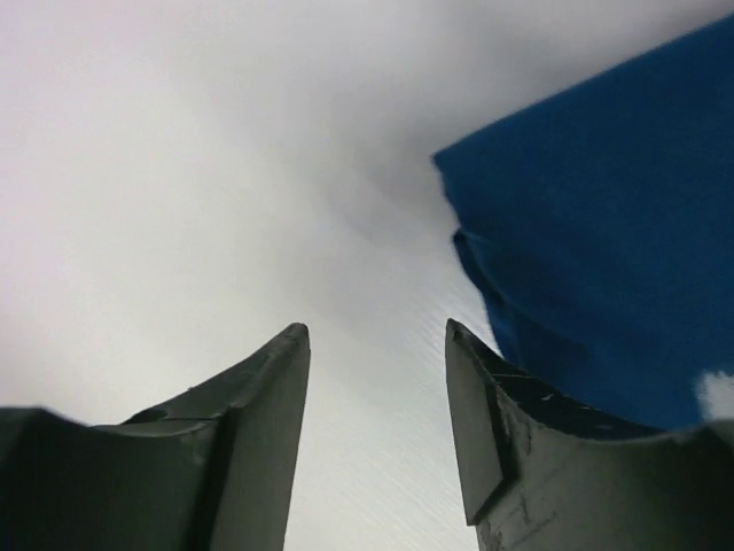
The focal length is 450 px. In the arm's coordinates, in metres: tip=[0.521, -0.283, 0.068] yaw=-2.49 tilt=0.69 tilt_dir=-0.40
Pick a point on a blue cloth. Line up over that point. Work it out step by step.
Blue cloth: pixel (592, 200)
Spot straight below the gripper: (411, 300)
Gap right in the picture ≈ 0.062 m
Gap up in the picture ≈ 0.043 m
Picture right, in the arm's axes = (cos(yaw), sin(yaw)) = (cos(-2.49), sin(-2.49)) = (-0.795, -0.606)
Picture up, in the arm's axes = (-sin(yaw), cos(yaw)) = (0.606, -0.795)
Move = gap right × picture right + gap up × picture up = 0.062 × (-0.795, -0.606) + 0.043 × (0.606, -0.795) = (-0.023, -0.072) m
Goal = tip + move = (0.521, -0.283) + (-0.023, -0.072) = (0.498, -0.355) m
Distance to move = √((-0.023)² + (-0.072)²) = 0.076 m
Lined up already (within 0.02 m)? 0.076 ≥ 0.02, so no
